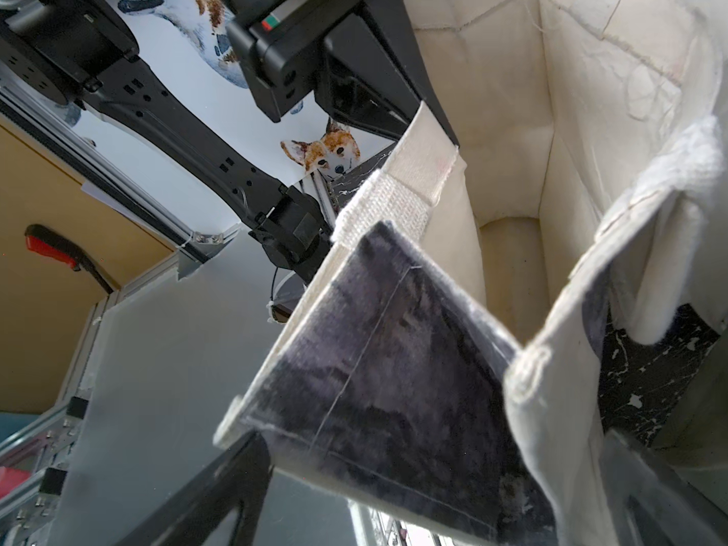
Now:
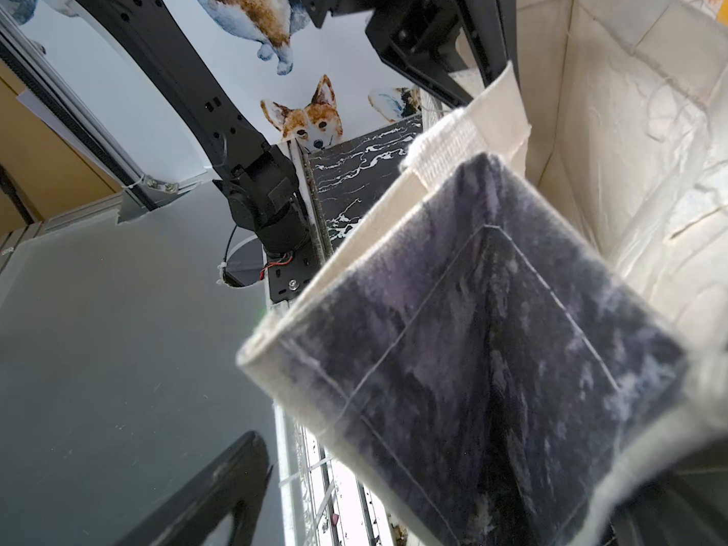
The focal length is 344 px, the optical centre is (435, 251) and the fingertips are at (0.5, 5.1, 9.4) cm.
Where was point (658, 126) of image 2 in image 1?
[640, 107]
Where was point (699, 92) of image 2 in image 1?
[672, 69]
